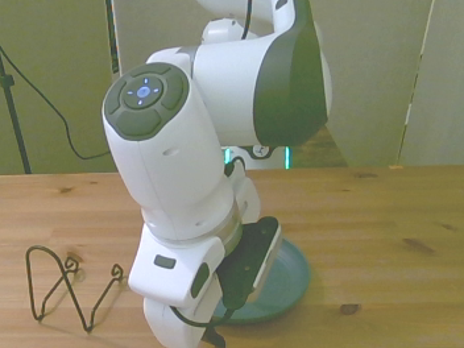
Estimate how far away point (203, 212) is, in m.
0.443
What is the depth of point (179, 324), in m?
0.473
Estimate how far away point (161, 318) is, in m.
0.482
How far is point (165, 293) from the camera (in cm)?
45.7
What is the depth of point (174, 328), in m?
0.481
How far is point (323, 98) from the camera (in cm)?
43.1
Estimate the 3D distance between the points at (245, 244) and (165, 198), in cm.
21.7
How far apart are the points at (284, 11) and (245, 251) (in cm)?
26.7
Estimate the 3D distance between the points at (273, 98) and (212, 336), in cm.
28.0
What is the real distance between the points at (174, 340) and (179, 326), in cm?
3.1
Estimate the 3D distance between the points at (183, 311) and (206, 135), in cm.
16.6
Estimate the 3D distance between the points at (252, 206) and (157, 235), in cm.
15.5
